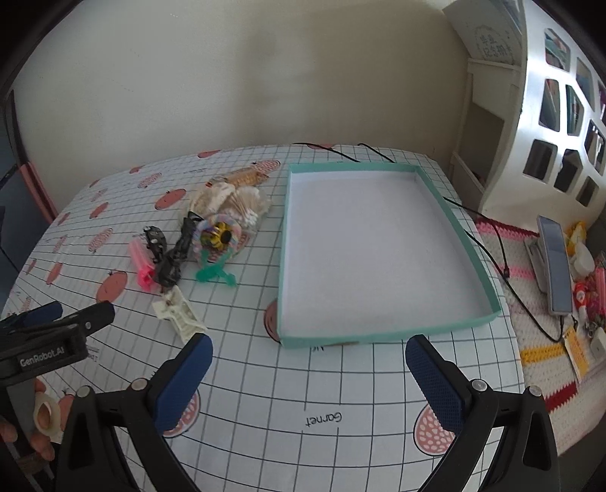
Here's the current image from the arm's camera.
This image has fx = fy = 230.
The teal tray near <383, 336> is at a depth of 7 inches.
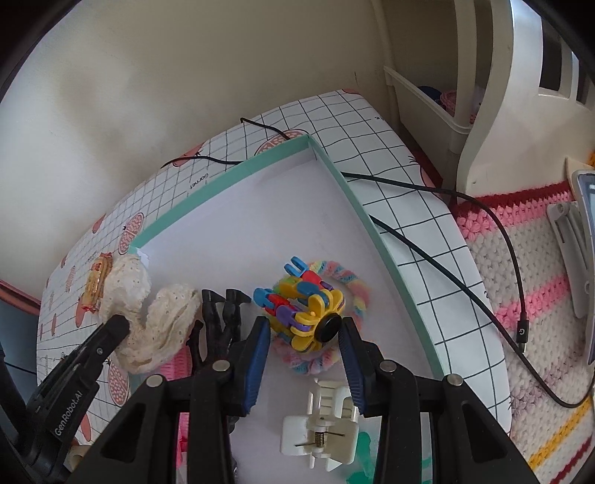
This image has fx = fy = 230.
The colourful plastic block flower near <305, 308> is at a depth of 4 inches.
